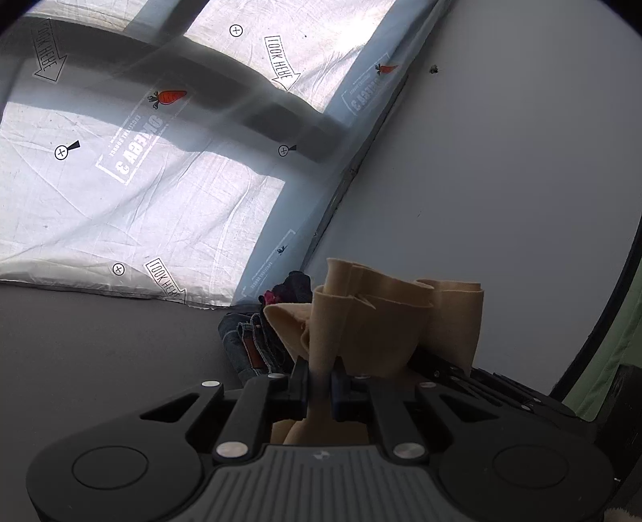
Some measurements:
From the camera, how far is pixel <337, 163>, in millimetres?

742 millimetres

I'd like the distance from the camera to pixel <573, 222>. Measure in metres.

0.392 metres

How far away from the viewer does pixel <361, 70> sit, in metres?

0.610 metres

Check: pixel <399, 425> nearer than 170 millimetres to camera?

Yep

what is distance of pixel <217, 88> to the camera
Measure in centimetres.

46.1 centimetres

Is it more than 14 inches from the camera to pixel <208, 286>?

Yep

